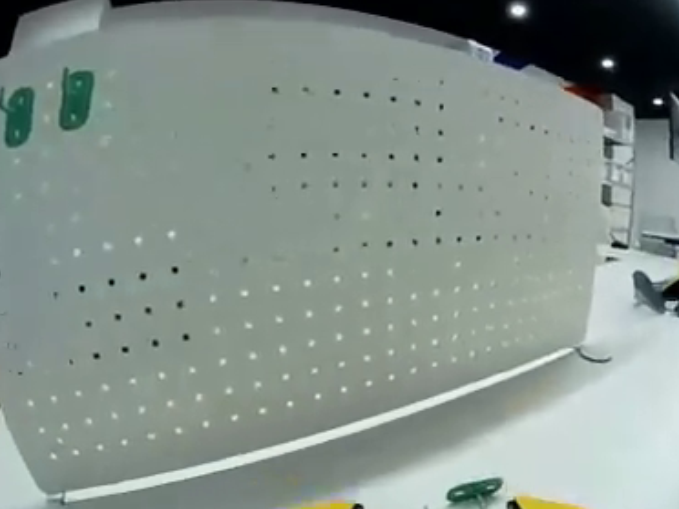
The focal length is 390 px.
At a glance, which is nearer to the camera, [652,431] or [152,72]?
[152,72]

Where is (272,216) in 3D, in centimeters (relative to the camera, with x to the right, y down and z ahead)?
(-5.2, -3.0, 29.4)

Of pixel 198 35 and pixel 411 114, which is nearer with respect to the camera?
pixel 198 35

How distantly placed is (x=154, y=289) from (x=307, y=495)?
0.197 meters

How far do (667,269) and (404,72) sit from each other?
1440 millimetres

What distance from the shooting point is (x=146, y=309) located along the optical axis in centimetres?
26.4

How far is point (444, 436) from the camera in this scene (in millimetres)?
323

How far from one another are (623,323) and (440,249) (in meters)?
0.497

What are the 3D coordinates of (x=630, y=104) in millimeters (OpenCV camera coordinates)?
(3774, -2317, 3941)

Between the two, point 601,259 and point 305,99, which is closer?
point 305,99

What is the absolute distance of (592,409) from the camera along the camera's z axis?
329mm

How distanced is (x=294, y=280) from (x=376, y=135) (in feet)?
0.448

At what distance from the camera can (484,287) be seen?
1.271 feet

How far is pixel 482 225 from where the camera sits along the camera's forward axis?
375 mm

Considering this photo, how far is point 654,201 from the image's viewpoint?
155.32 inches

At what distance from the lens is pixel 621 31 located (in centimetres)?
268.1

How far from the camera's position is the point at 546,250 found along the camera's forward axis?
421mm

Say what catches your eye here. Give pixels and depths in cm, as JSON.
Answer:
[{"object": "pegboard", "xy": [291, 223], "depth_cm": 30.0}]
